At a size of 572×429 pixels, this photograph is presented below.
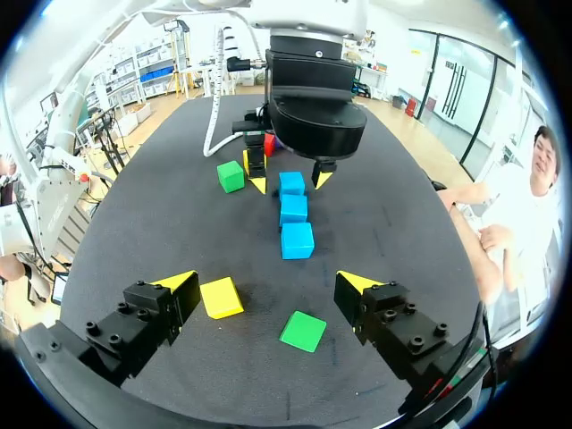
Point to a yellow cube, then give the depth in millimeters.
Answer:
[221, 298], 145 millimeters

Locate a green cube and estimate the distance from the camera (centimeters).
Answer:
(304,332), 12.8 centimeters

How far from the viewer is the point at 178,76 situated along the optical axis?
9.815ft

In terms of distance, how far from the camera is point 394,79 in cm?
323.9

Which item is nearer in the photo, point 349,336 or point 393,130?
point 349,336

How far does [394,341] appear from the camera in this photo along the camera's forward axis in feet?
0.14

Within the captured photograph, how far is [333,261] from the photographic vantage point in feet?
0.67

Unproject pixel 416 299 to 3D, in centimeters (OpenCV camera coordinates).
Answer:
(17.6, 11.4, 16.3)

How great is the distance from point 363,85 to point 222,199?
188.73 inches

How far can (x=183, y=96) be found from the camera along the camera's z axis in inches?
118.04

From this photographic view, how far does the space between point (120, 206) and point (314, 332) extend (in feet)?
1.09

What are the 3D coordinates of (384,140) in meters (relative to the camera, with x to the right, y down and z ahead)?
(0.287, -0.173, 0.405)

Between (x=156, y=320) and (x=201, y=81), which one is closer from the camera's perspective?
(x=156, y=320)

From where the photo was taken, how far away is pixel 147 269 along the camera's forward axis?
182mm

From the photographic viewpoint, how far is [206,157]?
0.32 meters

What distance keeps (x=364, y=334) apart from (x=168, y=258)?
0.693 feet

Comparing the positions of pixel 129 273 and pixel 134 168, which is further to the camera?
pixel 134 168

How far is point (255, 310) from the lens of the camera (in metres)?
0.17

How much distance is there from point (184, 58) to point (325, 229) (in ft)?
15.17
